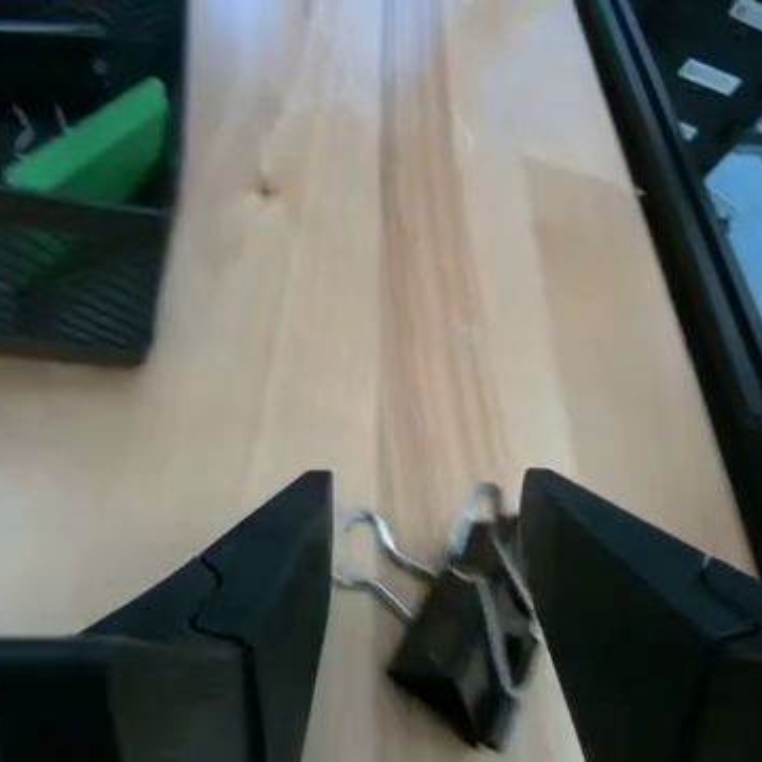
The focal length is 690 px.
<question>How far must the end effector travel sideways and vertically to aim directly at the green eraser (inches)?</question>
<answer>left 2.2 inches / up 2.0 inches</answer>
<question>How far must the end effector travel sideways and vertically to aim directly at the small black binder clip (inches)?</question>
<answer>right 0.3 inches / down 0.8 inches</answer>
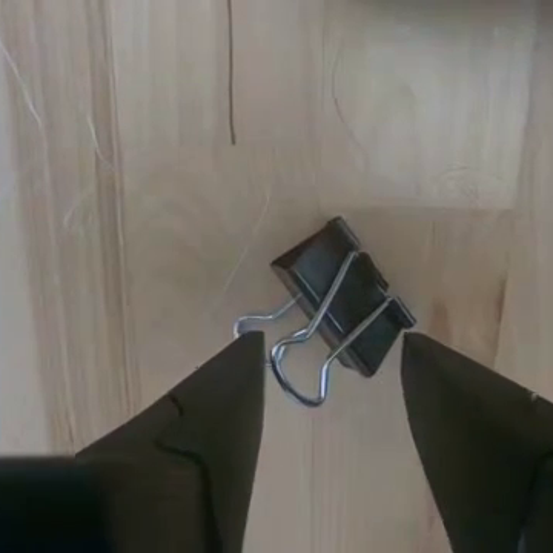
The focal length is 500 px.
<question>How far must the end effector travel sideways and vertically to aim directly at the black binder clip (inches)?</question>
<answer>left 0.1 inches / up 0.7 inches</answer>
